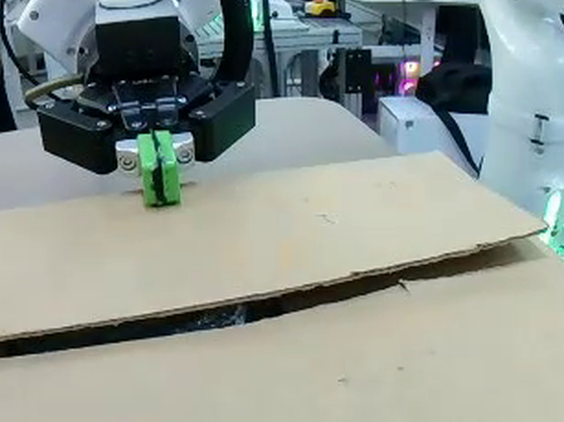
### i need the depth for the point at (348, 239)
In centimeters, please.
Depth: 27.0 centimeters.

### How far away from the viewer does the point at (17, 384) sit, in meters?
It's roughly 0.198 meters from the lens.

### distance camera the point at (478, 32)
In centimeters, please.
Its depth is about 244.3 centimeters.

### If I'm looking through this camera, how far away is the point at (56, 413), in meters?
I'd estimate 0.184 meters.

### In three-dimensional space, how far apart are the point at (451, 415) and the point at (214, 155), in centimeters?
Around 21.5 centimeters, point to point.

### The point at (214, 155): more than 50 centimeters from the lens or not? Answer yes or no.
no

